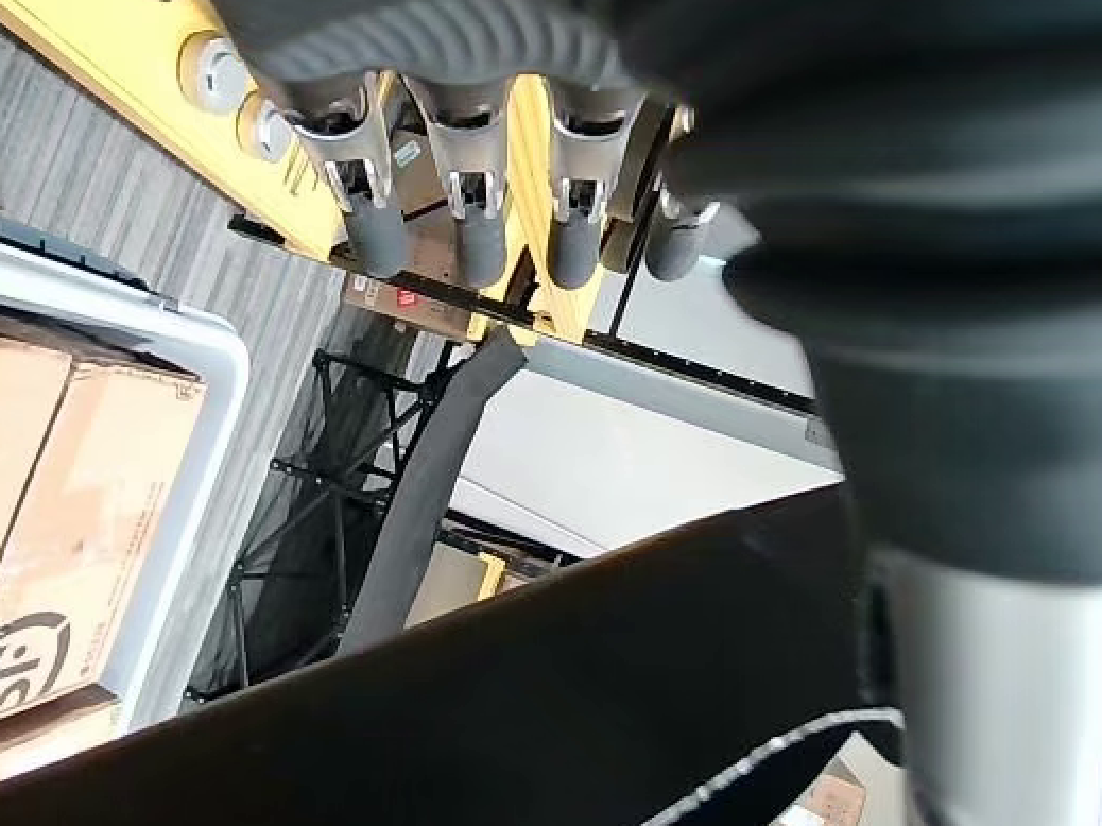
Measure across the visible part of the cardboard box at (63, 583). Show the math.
Physical size: about 23.9 cm
Endpoints: (16, 712), (142, 372)
Size in pixels = sqrt((142 - 16)^2 + (712 - 372)^2) = 363 px
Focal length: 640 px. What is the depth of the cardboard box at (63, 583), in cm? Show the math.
Distance from the camera = focal length * physical size / size in pixels = 640 * 23.9 / 363 = 42.1 cm
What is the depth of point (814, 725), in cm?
10.1
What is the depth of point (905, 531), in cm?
6.0
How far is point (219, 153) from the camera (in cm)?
81.3
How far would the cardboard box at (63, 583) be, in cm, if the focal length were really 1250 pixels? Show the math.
Distance from the camera = focal length * physical size / size in pixels = 1250 * 23.9 / 363 = 82.3 cm
